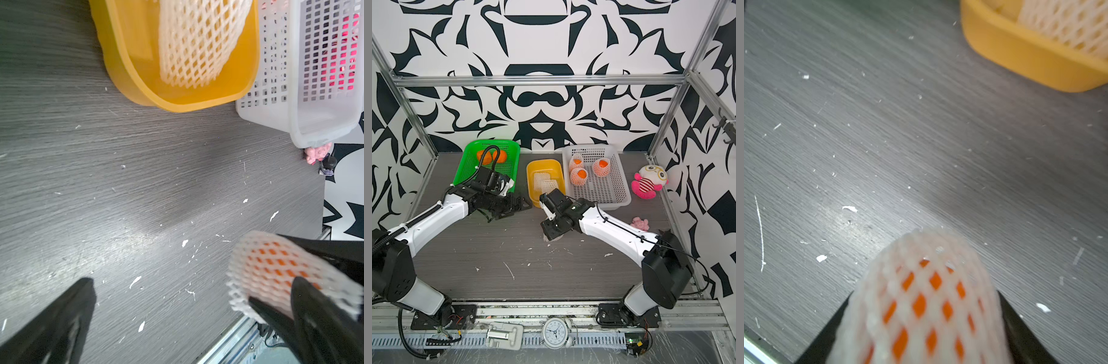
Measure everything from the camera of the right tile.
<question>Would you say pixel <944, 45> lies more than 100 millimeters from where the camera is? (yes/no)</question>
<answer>yes</answer>
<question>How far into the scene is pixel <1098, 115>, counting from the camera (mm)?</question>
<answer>178 millimeters</answer>
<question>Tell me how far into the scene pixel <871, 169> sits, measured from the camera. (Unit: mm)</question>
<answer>205 millimeters</answer>
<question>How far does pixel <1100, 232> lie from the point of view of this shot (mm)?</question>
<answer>182 millimeters</answer>
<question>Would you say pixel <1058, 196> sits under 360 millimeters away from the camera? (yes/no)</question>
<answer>yes</answer>
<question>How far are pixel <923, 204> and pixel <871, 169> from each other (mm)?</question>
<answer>61 millimeters</answer>
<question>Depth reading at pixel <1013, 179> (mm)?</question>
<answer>189 millimeters</answer>
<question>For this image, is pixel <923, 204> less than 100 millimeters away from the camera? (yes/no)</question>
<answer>no</answer>
